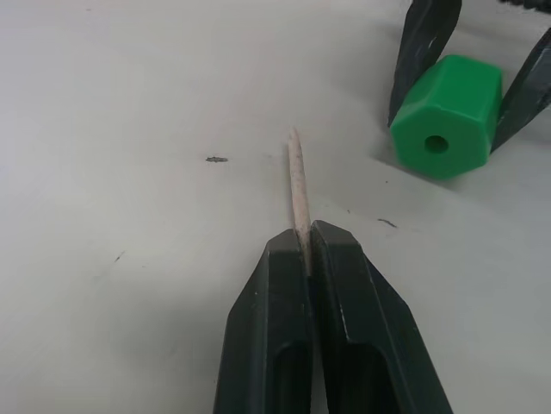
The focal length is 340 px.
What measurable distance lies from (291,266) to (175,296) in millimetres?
38

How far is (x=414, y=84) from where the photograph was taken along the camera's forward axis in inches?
4.69

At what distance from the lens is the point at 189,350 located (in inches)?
3.27

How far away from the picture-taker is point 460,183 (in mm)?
118

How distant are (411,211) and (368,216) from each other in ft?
0.049

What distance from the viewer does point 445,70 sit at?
107 mm

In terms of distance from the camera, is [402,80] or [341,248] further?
[402,80]

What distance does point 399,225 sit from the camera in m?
0.107

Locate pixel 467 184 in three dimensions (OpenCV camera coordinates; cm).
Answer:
(6.7, -0.8, 11.7)

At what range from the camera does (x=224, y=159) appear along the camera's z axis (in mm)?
118

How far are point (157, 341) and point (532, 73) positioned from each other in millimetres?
129

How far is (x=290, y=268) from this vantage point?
71 millimetres

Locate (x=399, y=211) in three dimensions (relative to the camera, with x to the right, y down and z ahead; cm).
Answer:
(4.0, 0.2, 11.0)

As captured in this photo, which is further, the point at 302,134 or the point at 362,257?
the point at 302,134

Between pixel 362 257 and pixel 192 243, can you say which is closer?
pixel 362 257

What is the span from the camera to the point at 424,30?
120mm

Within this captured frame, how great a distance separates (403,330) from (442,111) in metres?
0.066

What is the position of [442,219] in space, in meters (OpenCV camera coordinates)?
(0.054, 0.004, 0.108)

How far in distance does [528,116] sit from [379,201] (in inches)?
2.05

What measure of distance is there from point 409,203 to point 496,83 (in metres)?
0.045

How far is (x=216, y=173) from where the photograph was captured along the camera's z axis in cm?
11.5
